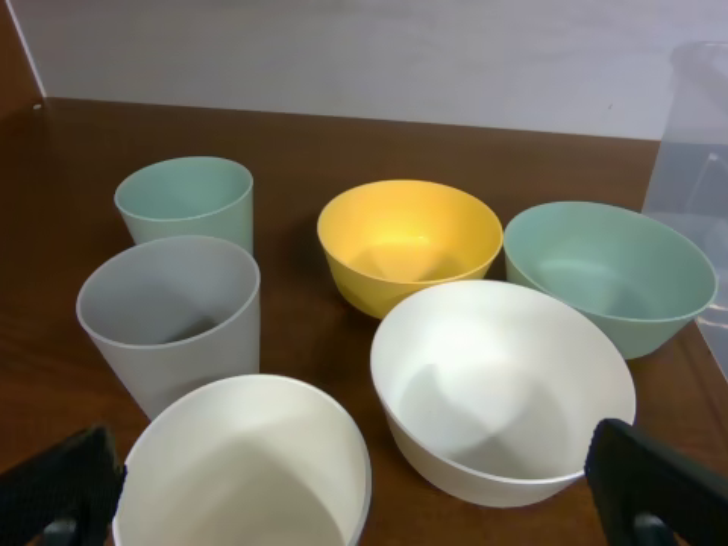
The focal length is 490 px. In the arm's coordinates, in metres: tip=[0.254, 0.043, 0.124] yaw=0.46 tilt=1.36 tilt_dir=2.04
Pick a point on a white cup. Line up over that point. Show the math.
White cup: at (244, 470)
Spot straight below the gripper: below the image
Offset right in the image ≈ -0.045 m
Offset up in the image ≈ 0.050 m
Image right, in the arm's axes = (cos(yaw), sin(yaw)) = (cos(0.46), sin(0.46)) = (0.896, 0.444)
Image up, in the arm's axes = (-sin(yaw), cos(yaw)) = (-0.444, 0.896)
Move = offset right × image right + offset up × image up = -0.045 × (0.896, 0.444) + 0.050 × (-0.444, 0.896) = (-0.063, 0.025) m
Target = tip + move = (0.254, 0.043) + (-0.063, 0.025) = (0.191, 0.068) m
Length of the move = √((-0.063)² + 0.025²) = 0.068 m
Lined up before the move (within 0.02 m)? 0.068 ≥ 0.02, so no
